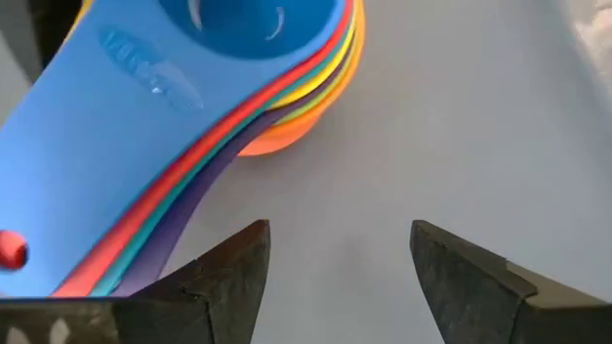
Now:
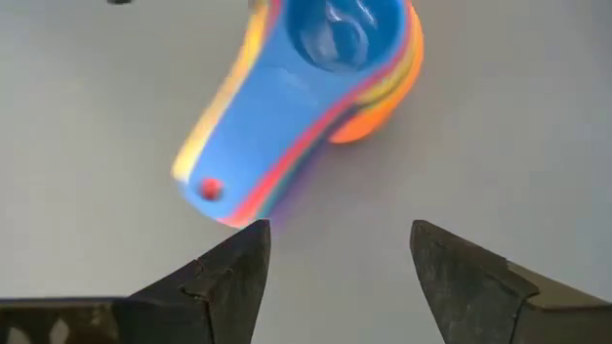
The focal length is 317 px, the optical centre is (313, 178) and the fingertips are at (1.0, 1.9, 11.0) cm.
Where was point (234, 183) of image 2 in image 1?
[56, 232]
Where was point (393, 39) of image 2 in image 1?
[327, 20]
